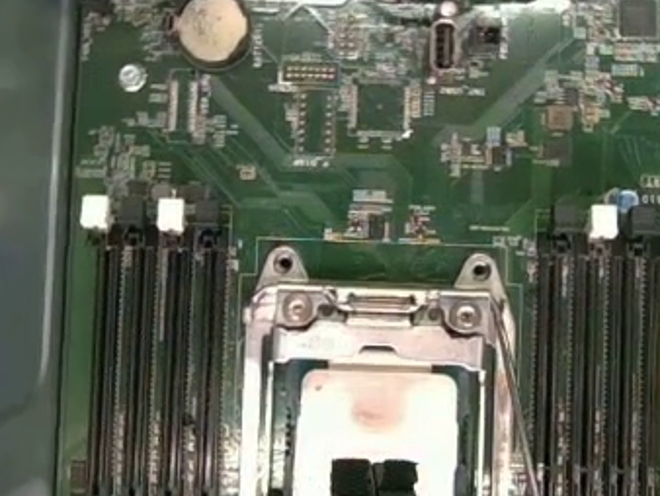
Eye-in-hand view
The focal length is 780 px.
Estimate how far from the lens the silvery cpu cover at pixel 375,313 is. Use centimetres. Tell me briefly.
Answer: Close to 21.6 centimeters.
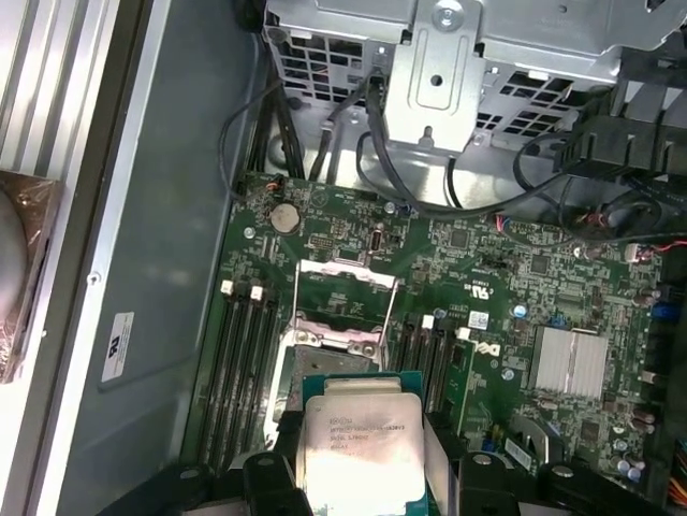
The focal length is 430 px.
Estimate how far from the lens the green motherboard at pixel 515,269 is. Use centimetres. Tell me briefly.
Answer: Close to 29.6 centimeters.
